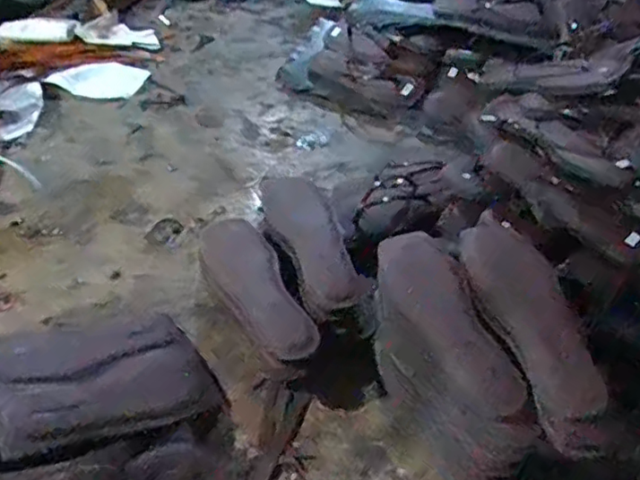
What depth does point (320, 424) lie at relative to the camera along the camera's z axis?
0.693 meters

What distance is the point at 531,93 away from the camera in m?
1.006

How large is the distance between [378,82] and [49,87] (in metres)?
0.625

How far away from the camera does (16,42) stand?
1187mm

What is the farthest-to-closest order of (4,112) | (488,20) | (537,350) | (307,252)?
(488,20) > (4,112) > (307,252) > (537,350)

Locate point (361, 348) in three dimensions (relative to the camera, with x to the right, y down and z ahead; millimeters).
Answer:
(50, 131, 726)

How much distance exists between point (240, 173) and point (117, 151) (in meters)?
0.223

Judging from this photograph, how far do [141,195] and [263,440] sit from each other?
0.509 m

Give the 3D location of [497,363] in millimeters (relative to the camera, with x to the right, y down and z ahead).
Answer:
(208, 144, 706)

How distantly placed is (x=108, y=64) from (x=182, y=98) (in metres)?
0.171

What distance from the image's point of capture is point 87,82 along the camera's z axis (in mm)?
1153

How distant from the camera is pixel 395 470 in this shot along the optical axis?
0.668 metres

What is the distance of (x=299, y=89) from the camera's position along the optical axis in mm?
1209

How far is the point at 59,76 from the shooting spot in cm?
115.6

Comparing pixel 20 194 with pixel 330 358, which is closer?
pixel 330 358

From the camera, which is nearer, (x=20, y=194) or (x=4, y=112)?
(x=20, y=194)

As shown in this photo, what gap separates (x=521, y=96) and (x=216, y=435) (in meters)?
0.746

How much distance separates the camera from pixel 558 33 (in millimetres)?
1138

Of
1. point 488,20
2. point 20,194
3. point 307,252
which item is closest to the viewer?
point 307,252

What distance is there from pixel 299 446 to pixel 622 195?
1.712 ft

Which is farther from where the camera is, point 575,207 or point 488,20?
point 488,20

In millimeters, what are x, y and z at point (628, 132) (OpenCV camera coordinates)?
(409, -142, 800)

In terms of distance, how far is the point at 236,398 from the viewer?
0.696 meters
